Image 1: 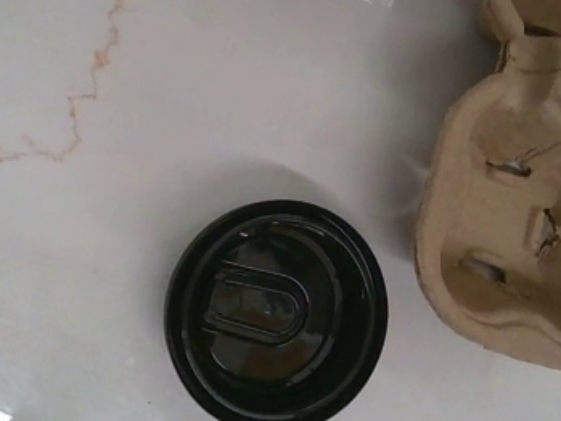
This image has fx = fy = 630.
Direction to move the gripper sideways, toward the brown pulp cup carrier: right.
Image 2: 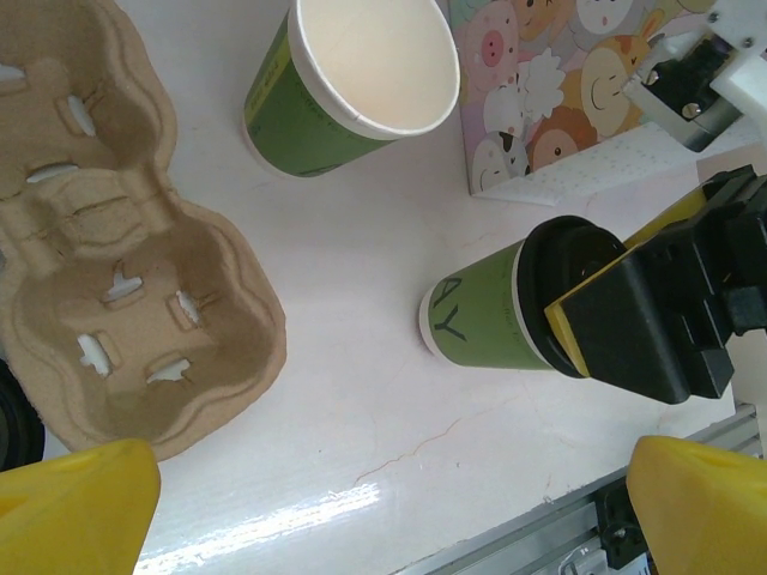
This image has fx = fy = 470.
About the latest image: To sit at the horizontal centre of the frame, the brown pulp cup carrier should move right.
